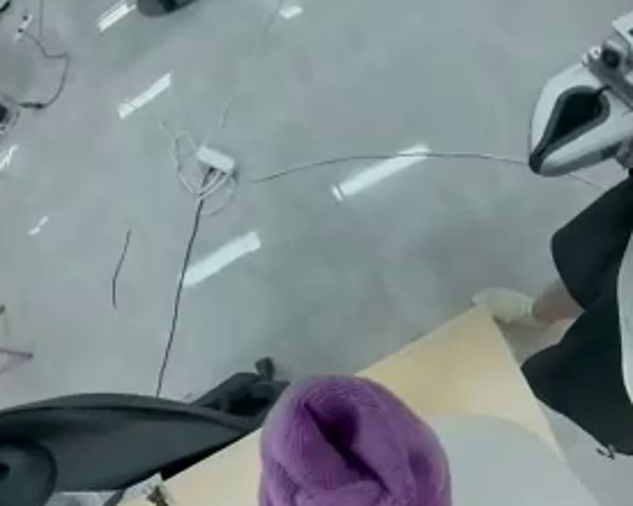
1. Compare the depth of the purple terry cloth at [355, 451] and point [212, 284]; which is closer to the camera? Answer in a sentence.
Pretty sure it's the purple terry cloth at [355, 451].
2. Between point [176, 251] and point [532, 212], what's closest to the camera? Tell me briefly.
Should be point [532, 212].
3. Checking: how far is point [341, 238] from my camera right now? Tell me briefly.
1.30 meters.
